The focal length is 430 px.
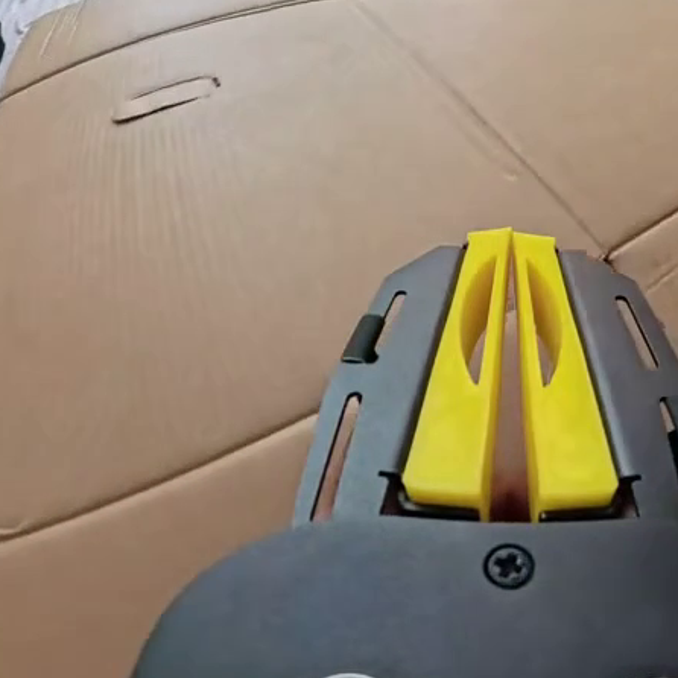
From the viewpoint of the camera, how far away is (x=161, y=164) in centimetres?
34.0

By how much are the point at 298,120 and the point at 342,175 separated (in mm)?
81

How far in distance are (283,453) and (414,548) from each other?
19.1 centimetres

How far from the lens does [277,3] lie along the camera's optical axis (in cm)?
45.4

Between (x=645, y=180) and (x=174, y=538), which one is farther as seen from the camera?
(x=645, y=180)

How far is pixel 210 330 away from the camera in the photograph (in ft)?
0.902

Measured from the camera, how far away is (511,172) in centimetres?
30.2

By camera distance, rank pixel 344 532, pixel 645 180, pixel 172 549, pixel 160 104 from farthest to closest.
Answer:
pixel 160 104, pixel 645 180, pixel 172 549, pixel 344 532

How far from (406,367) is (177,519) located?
20.3 cm

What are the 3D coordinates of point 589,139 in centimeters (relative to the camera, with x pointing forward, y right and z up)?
(30.7, 21.9, 17.8)

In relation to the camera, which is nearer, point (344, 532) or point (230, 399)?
point (344, 532)

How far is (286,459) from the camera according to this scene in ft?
0.783

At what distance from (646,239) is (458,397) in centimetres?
28.2

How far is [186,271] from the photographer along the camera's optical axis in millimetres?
295

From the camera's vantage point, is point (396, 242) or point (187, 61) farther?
point (187, 61)

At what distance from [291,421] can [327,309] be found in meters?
0.072

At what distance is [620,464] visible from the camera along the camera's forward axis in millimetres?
60

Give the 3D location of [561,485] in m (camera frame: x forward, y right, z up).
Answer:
(0.063, 0.034, -0.026)

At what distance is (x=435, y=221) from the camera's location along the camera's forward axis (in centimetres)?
29.1

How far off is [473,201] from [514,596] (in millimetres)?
292

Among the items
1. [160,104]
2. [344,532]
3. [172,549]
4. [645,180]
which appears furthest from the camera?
[160,104]

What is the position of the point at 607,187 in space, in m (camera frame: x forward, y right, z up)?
(0.281, 0.213, 0.119)

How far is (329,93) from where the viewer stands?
1.191 feet
